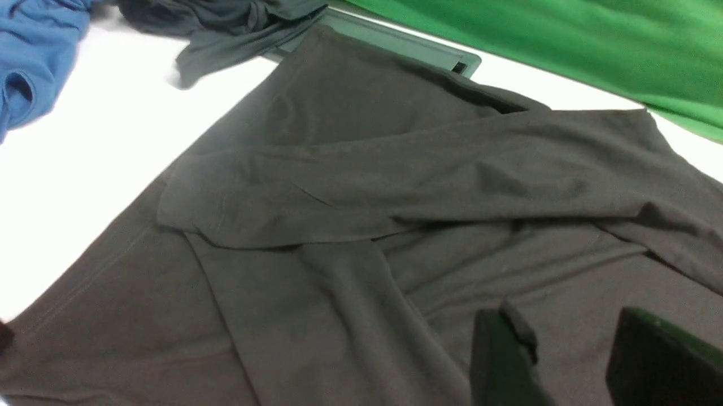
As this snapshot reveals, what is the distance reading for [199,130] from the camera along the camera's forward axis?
49.1 centimetres

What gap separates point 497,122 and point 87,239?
1.240ft

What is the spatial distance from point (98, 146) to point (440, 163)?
1.046 feet

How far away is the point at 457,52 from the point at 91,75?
1.303ft

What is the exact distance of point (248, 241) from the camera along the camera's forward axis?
0.41m

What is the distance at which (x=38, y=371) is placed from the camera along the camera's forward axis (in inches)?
14.09

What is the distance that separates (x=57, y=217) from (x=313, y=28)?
0.34 m

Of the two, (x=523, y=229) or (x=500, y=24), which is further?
(x=500, y=24)

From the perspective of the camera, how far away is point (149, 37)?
56.6 cm

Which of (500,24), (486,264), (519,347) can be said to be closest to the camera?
(519,347)

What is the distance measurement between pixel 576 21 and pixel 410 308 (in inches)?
14.06

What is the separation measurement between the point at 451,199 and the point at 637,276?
156 millimetres

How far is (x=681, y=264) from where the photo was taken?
1.330 ft

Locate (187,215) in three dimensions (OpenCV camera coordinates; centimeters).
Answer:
(-14.5, 0.4, 42.9)

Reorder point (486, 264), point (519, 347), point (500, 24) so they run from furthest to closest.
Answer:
1. point (500, 24)
2. point (486, 264)
3. point (519, 347)

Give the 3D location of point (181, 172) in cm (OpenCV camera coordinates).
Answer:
(-15.9, -3.4, 45.4)

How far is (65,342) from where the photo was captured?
0.37 meters

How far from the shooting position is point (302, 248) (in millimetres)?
413

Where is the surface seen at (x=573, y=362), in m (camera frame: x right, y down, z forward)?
(0.150, 0.107, 0.363)

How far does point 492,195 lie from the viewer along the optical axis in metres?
0.44

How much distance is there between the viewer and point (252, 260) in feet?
1.34

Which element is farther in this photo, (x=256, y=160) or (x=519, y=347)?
(x=256, y=160)
